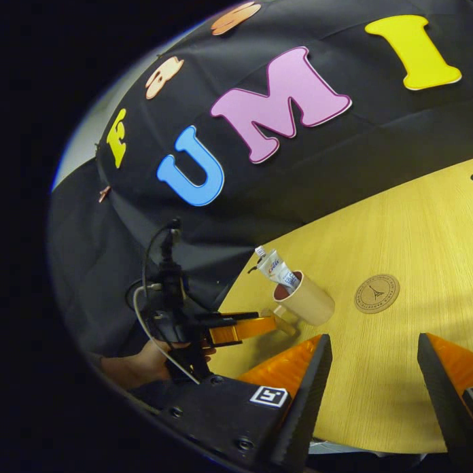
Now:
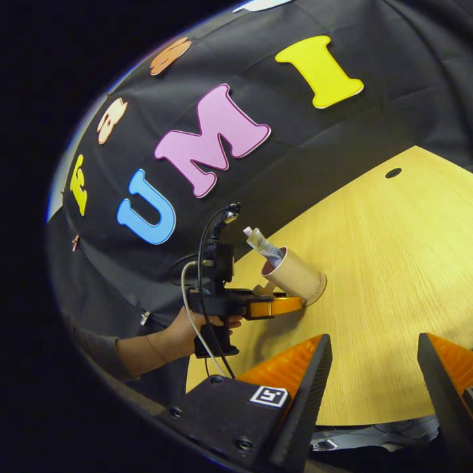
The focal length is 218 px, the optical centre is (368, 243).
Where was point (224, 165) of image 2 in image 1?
[291, 132]
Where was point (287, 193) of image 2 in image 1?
[356, 174]
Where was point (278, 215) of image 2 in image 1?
[344, 194]
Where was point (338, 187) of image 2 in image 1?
[413, 178]
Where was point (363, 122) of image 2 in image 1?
[455, 113]
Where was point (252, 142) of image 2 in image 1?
[328, 112]
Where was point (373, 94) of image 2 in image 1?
[469, 87]
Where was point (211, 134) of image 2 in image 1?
[281, 97]
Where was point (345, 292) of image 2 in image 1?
[418, 305]
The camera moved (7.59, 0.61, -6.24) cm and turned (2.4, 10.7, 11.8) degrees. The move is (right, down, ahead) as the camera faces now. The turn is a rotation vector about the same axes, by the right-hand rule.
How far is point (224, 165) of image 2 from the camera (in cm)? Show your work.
In image 1: (291, 132)
Lens distortion: too large to triangulate
Estimated depth ≈ 53.2 cm
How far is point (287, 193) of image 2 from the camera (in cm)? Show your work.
In image 1: (356, 174)
Lens distortion: too large to triangulate
Estimated depth ≈ 68.2 cm
